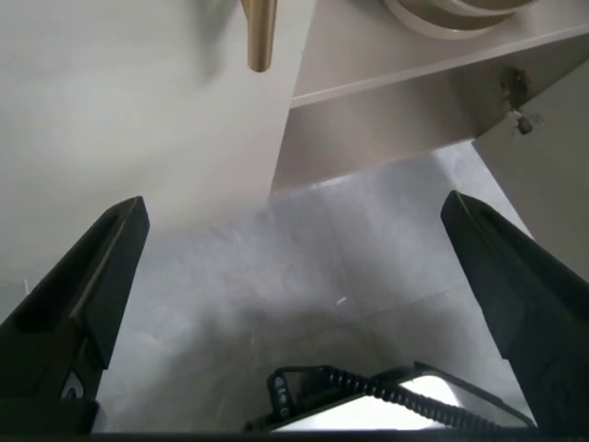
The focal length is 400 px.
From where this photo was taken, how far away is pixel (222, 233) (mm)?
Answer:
The depth is 708 millimeters.
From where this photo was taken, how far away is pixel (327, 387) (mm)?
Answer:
The depth is 525 millimeters.
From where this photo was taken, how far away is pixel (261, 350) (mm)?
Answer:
The depth is 686 millimeters.
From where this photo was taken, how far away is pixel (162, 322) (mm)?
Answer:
The depth is 667 millimeters.
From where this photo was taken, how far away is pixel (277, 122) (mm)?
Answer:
The depth is 341 millimeters.
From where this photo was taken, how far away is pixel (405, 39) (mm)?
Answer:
The depth is 374 millimeters.
